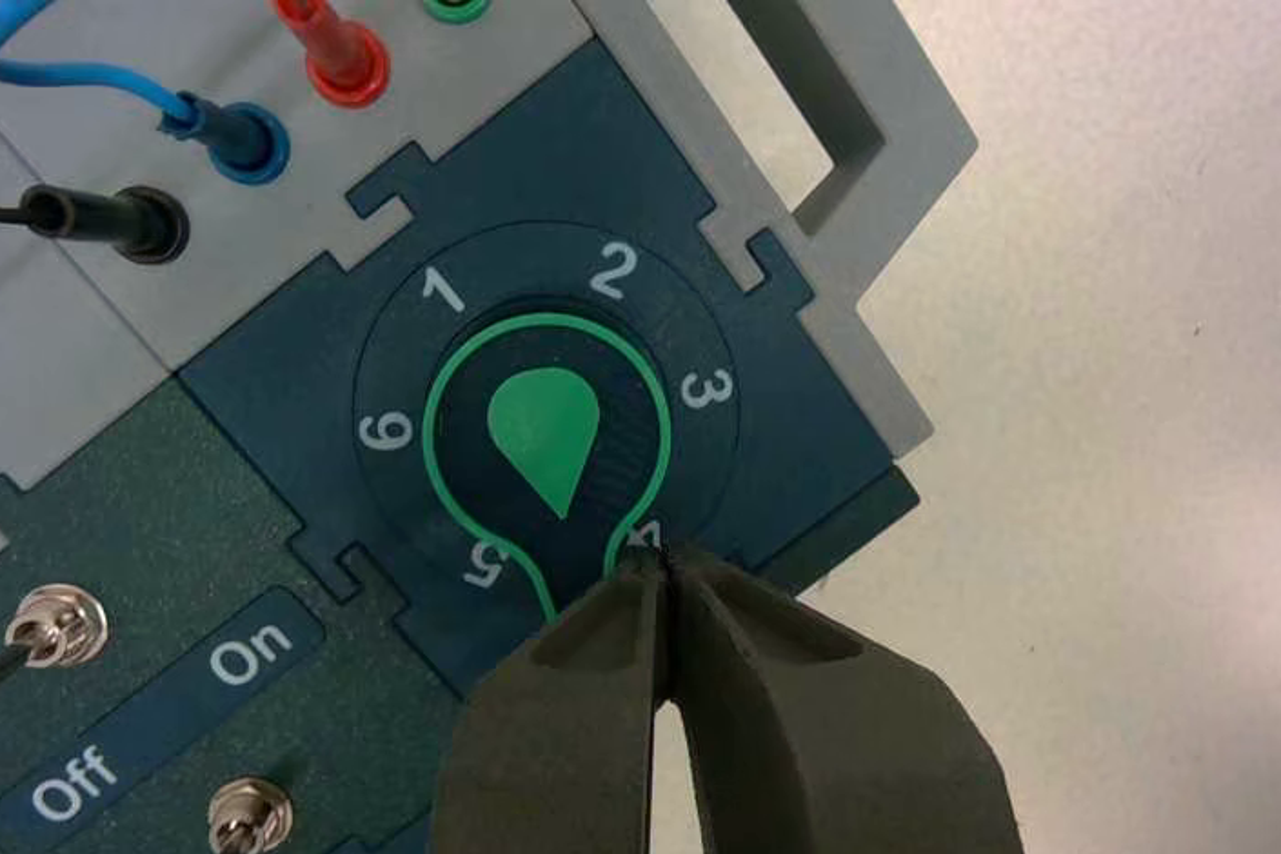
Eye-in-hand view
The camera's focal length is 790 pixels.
Q1. For a viewer looking at a mirror reflection of this photo, which item sits on the left-hand side, the knob or the grey handle?
A1. the grey handle

Q2. If the knob slides left in the image, does the sideways gap between it and the grey handle get smaller?
A2. no

